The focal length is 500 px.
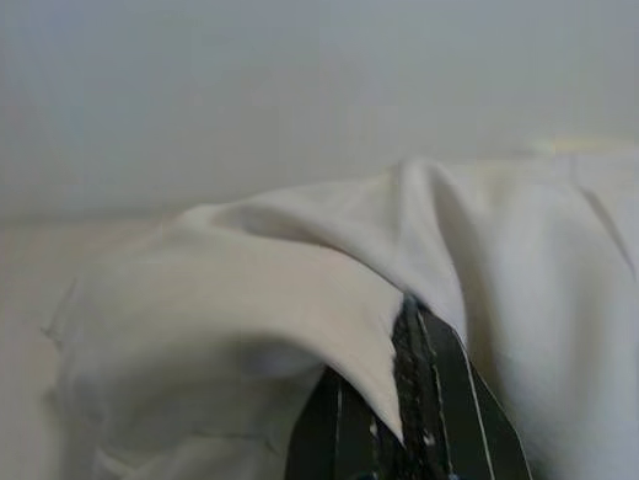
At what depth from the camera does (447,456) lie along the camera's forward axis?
6.5 centimetres

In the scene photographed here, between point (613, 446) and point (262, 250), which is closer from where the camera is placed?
point (613, 446)

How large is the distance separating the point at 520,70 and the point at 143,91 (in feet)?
2.23

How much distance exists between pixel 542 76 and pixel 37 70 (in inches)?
35.49

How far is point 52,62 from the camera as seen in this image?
815 mm

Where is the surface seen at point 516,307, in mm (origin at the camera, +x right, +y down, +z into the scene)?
(40, 14, 99)

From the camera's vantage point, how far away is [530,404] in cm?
8.0

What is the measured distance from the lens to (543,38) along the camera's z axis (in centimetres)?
89.8

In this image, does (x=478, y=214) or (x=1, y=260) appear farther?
(x=1, y=260)

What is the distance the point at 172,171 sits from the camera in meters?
0.89

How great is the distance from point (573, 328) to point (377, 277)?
3.9 centimetres

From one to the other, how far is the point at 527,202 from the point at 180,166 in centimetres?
83.0

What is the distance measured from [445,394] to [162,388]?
0.06 metres

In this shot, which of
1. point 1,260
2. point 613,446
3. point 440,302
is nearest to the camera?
point 613,446

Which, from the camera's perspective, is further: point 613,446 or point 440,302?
point 440,302

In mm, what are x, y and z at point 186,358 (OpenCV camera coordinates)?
(-25, 22, 93)

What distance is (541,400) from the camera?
80 millimetres

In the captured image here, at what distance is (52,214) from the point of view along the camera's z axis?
2.907ft

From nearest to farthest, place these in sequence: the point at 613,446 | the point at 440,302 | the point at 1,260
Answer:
the point at 613,446 → the point at 440,302 → the point at 1,260

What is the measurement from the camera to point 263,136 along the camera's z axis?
0.89m

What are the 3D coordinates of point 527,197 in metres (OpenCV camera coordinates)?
(0.052, -0.010, 0.123)

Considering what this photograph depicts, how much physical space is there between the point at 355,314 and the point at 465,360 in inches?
0.80

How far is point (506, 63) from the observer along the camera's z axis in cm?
91.1
